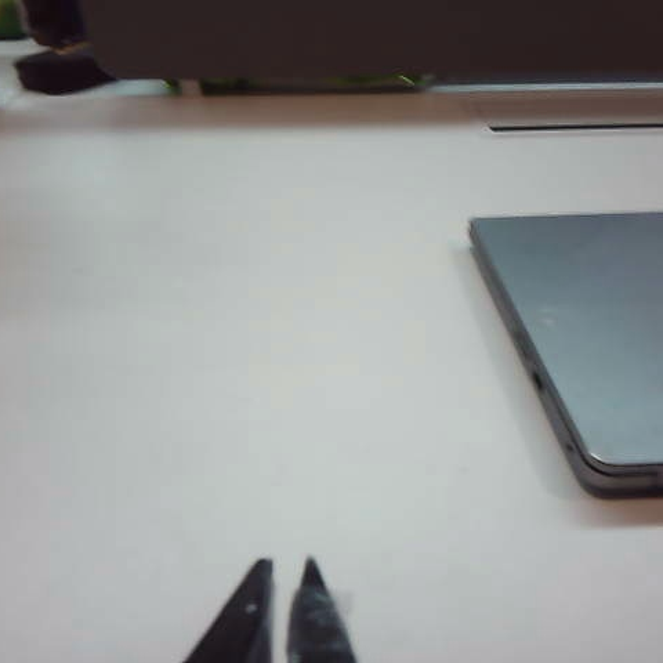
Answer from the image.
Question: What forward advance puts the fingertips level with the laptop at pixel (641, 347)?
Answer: 209 millimeters

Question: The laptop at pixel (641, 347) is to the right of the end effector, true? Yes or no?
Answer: yes

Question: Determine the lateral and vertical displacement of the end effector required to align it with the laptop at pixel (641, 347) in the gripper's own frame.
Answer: 154 millimeters right, 80 millimeters down

